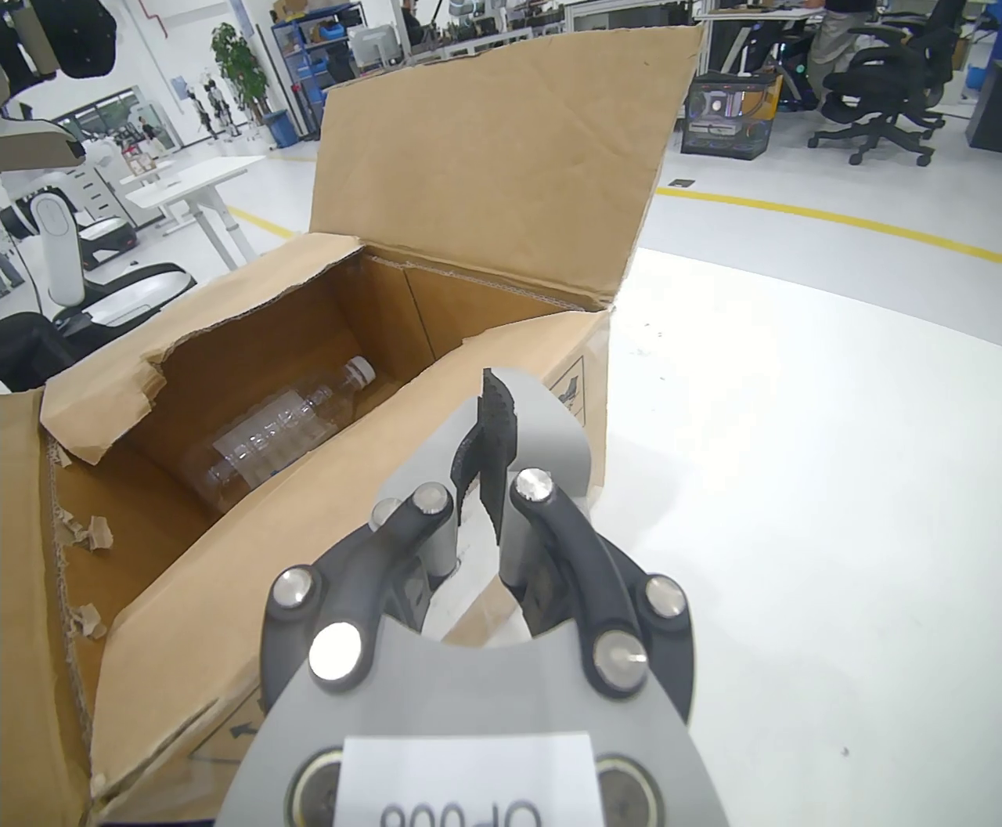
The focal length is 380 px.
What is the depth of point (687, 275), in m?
0.44
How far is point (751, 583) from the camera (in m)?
0.22
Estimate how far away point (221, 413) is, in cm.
32.3
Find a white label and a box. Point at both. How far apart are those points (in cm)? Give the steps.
White label: pixel (520, 779), depth ≈ 4.5 cm
Box: pixel (729, 110), depth ≈ 207.9 cm
Difference across the image ≈ 228.8 cm
Depth difference = 207.9 - 4.5 = 203.4 cm
Total distance = sqrt(difference across the image^2 + depth difference^2) = sqrt(228.8^2 + 203.4^2) = 306.1 cm
